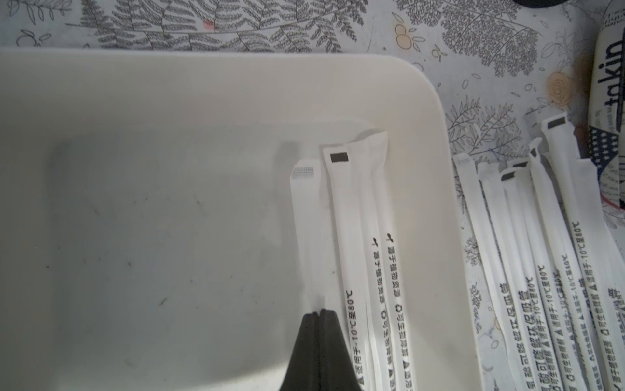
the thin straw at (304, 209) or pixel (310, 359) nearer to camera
Pixel (310, 359) sits closer.
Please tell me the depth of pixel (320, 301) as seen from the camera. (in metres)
Approximately 0.115m.
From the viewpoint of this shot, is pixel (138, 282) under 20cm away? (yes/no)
yes
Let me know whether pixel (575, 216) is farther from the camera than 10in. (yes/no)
no
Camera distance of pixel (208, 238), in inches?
That's 4.2in.
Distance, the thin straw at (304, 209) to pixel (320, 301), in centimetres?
Straight line: 4.5cm.
